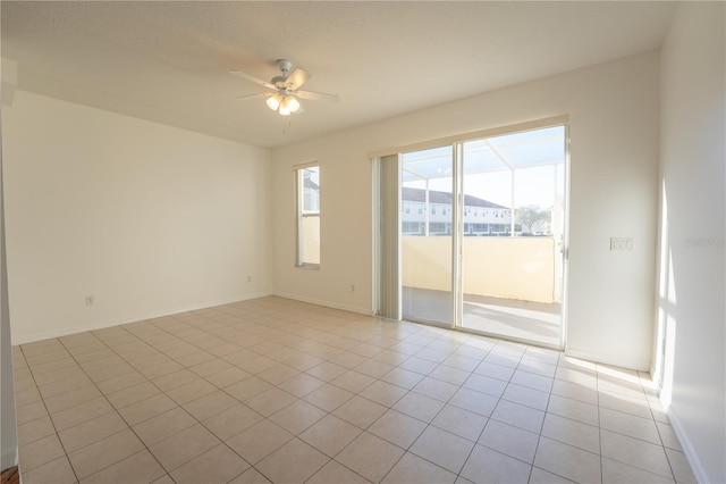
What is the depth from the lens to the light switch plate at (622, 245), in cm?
282.7
